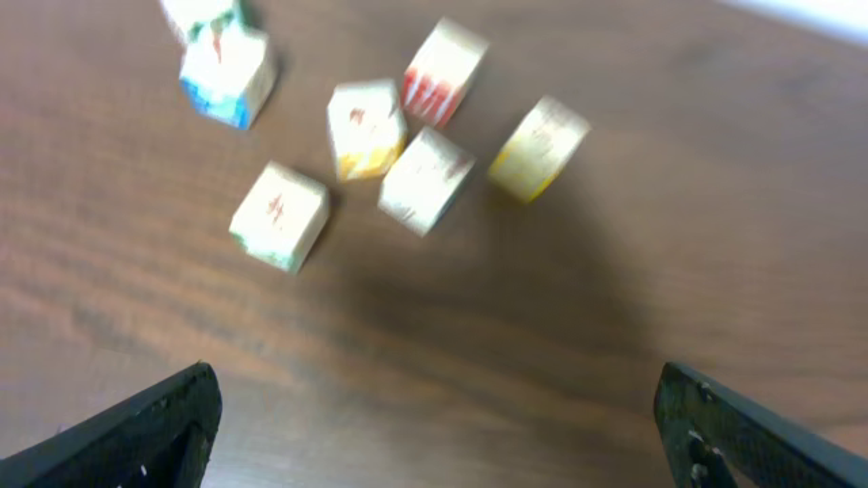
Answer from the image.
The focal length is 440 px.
<question>The apple-marked block at 426,176: nearer than 7 centimetres to the end effector's fingertips?</question>
<answer>Nope</answer>
